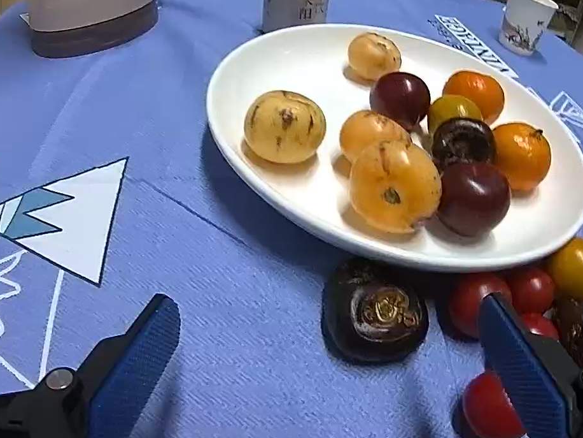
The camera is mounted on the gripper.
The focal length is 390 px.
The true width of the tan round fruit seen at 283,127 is 4.1 centimetres.
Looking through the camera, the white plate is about 30.3 centimetres away.
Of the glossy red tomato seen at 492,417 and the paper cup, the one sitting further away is the paper cup.
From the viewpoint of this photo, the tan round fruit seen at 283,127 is 19.1 centimetres away.
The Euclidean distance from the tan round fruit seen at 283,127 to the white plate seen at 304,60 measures 13.3 centimetres.
